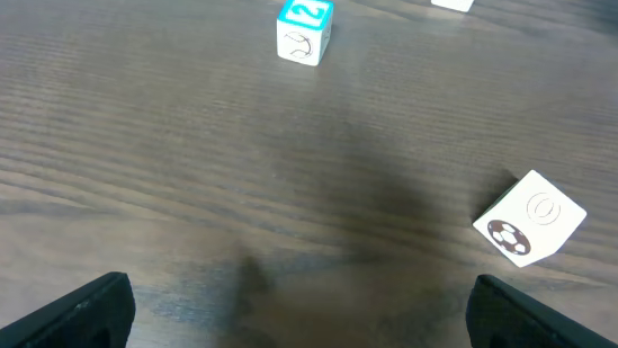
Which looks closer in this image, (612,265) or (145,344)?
(145,344)

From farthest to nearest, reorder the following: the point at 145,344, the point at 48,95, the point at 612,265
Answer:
1. the point at 48,95
2. the point at 612,265
3. the point at 145,344

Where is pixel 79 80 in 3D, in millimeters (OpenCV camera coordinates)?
(-149, -61, 229)

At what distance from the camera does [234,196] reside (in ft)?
0.65

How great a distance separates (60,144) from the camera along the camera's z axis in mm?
207

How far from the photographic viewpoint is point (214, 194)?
0.20 m

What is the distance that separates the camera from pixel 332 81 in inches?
9.41

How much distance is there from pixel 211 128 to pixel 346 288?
4.69 inches

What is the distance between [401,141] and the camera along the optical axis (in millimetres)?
220

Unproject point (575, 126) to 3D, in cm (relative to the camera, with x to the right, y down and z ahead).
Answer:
(16.8, -3.0, 23.2)

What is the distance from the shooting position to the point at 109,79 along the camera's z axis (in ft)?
0.76

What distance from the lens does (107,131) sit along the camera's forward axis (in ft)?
0.70

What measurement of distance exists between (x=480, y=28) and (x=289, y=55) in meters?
0.15

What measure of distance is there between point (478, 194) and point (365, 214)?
0.07m

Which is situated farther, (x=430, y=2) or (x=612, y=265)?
(x=430, y=2)

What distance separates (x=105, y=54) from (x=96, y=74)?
0.02 m

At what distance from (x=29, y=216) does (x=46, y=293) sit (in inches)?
1.72

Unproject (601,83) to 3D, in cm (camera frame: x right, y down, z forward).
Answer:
(19.9, -6.1, 25.0)

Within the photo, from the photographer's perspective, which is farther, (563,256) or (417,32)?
(417,32)

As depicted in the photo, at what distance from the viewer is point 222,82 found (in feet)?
0.77

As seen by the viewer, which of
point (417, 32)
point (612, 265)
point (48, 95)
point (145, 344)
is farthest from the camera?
point (417, 32)

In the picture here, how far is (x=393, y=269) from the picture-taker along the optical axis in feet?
0.61

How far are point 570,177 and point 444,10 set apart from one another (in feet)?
0.49
